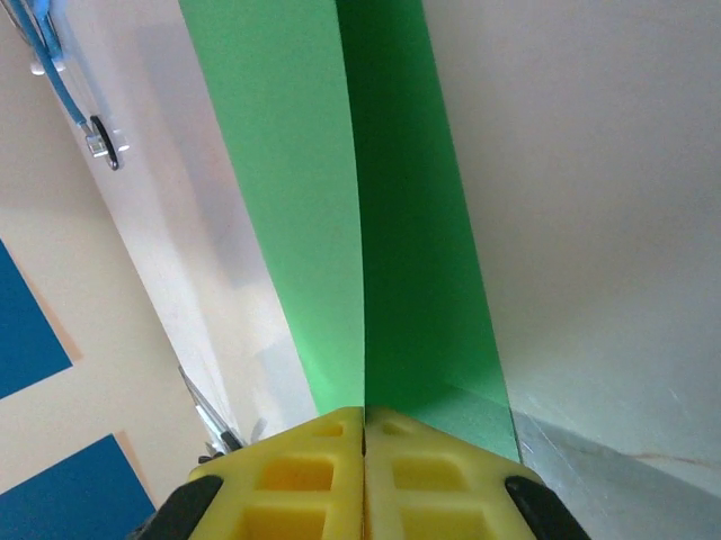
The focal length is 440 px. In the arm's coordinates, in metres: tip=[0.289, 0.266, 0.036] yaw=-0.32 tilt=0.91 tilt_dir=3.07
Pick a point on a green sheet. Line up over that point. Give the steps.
Green sheet: pixel (394, 306)
Spot straight below the gripper: (439, 374)
Gap right in the picture ~ -0.015 m
Gap up in the picture ~ 0.012 m
Picture right, in the arm's axes = (cos(yaw), sin(yaw)) = (cos(-0.32), sin(-0.32)) = (0.949, -0.315)
Picture up, in the arm's axes = (-sin(yaw), cos(yaw)) = (0.315, 0.949)
Move = gap right * picture right + gap up * picture up = -0.015 * (0.949, -0.315) + 0.012 * (0.315, 0.949) = (-0.010, 0.016) m
Goal = tip + move = (0.289, 0.266) + (-0.010, 0.016) = (0.279, 0.282) m
Distance to move = sqrt((-0.010)**2 + 0.016**2) = 0.019 m
Lined up before the move (within 0.02 m)? 0.019 < 0.02, so yes
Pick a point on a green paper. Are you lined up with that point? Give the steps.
Green paper: pixel (268, 55)
Spot straight below the gripper: (439, 374)
Gap right in the picture ~ -0.066 m
Gap up in the picture ~ 0.060 m
Picture right, in the arm's axes = (cos(yaw), sin(yaw)) = (cos(-0.32), sin(-0.32)) = (0.949, -0.315)
Picture up, in the arm's axes = (-sin(yaw), cos(yaw)) = (0.315, 0.949)
Move = gap right * picture right + gap up * picture up = -0.066 * (0.949, -0.315) + 0.060 * (0.315, 0.949) = (-0.044, 0.078) m
Goal = tip + move = (0.289, 0.266) + (-0.044, 0.078) = (0.245, 0.344) m
Distance to move = sqrt((-0.044)**2 + 0.078**2) = 0.090 m
Lined up (within 0.02 m)? 0.090 >= 0.02, so no
